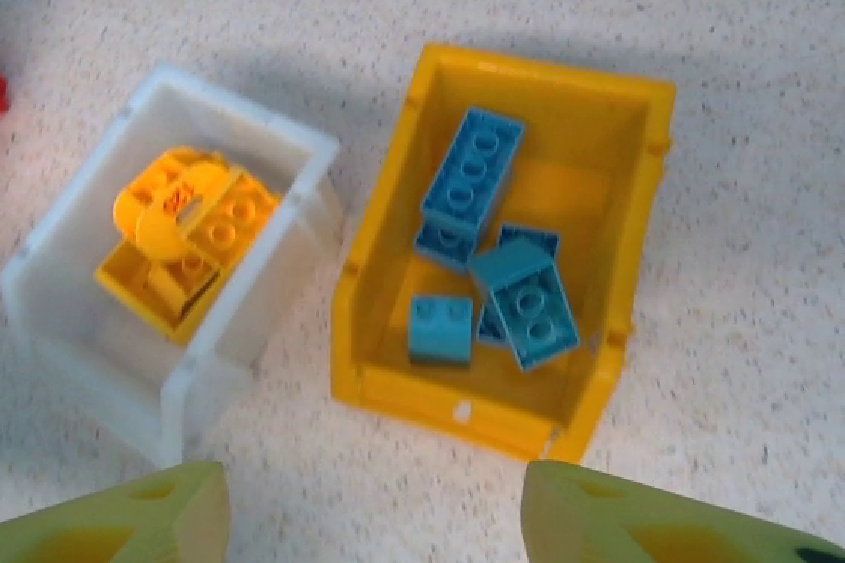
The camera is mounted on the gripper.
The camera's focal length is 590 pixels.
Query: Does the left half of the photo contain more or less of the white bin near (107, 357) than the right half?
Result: More.
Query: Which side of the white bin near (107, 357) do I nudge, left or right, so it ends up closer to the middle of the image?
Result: Left.
